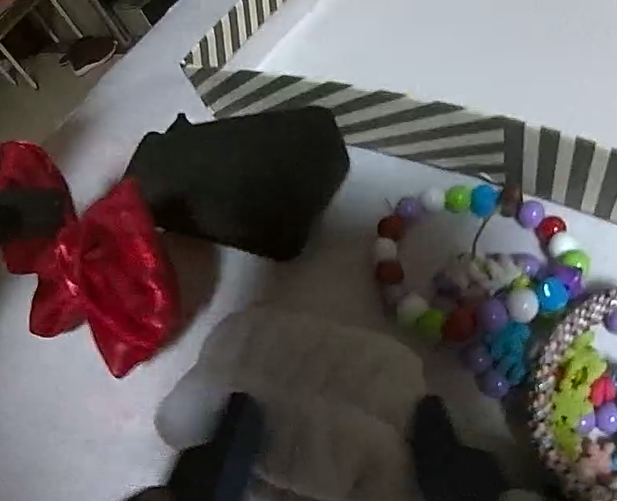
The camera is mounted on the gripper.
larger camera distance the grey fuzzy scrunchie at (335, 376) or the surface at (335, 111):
The surface at (335, 111)
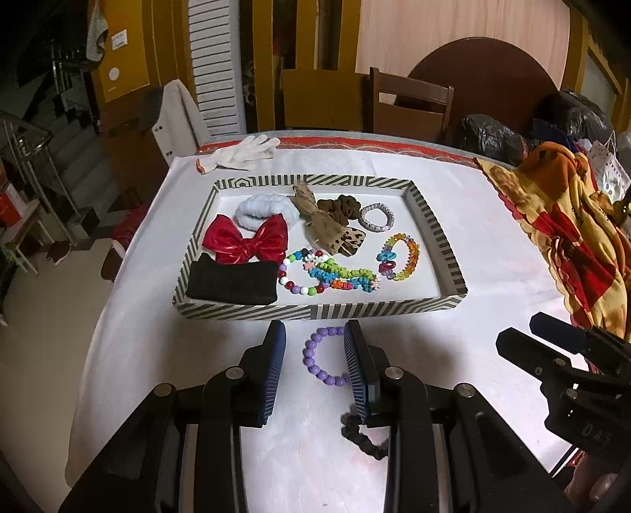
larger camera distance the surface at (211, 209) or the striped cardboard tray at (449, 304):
The surface at (211, 209)
